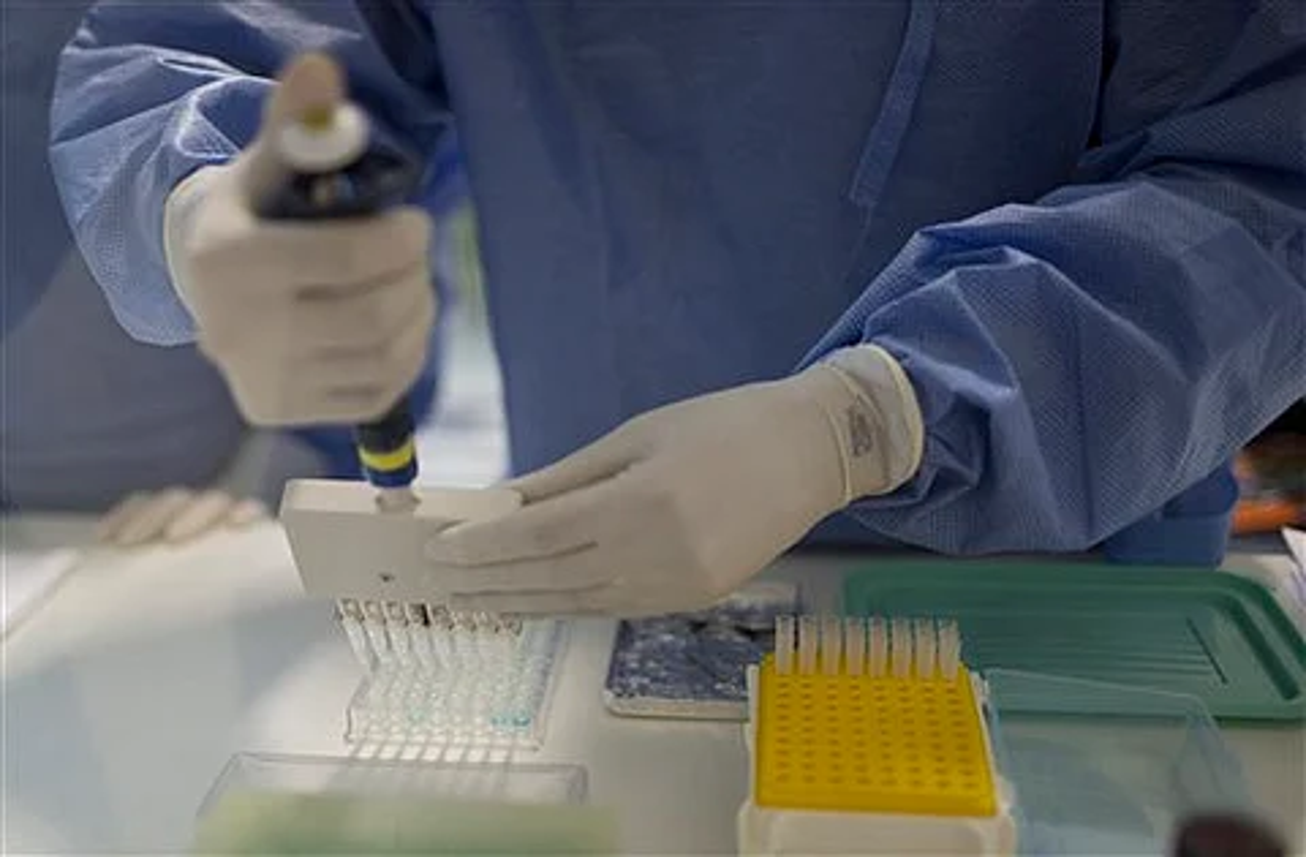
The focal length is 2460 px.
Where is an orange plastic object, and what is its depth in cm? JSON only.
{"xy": [872, 744], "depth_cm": 90.1}
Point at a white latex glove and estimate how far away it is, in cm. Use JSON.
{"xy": [689, 499], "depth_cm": 90.7}
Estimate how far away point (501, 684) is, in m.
1.029
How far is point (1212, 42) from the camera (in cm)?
102.7
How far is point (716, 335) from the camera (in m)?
1.160
